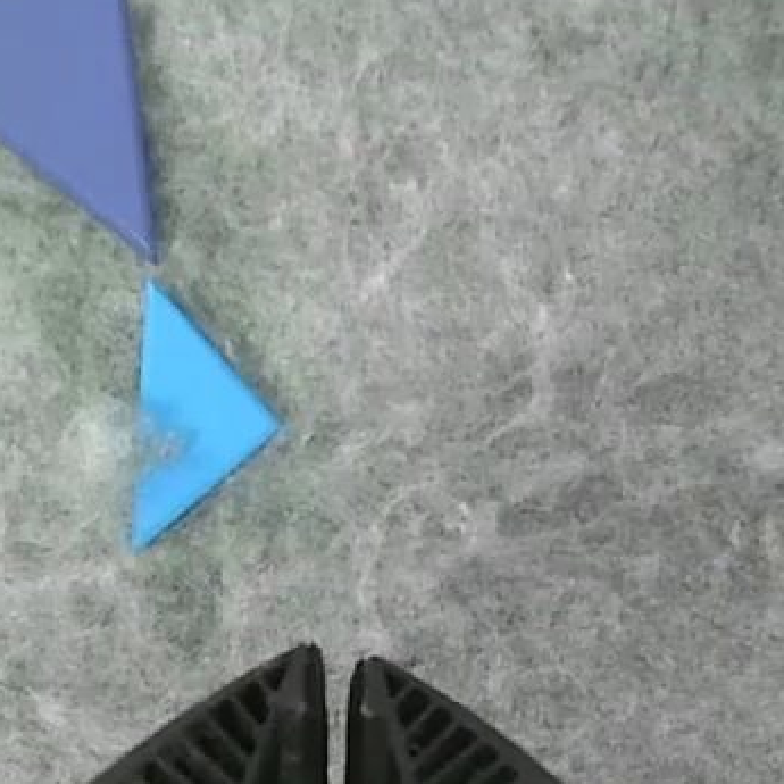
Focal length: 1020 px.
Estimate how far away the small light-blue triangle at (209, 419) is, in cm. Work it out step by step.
Actual size: about 2.4 cm
Edge pixels: (141, 415), (278, 423)
Apparent size = sqrt((278 - 141)^2 + (423 - 415)^2) = 137 px
Depth = focal length * actual size / apparent size = 1020 * 2.4 / 137 = 17.9 cm
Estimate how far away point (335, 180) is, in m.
0.188
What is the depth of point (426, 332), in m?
0.191
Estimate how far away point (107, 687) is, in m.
0.188
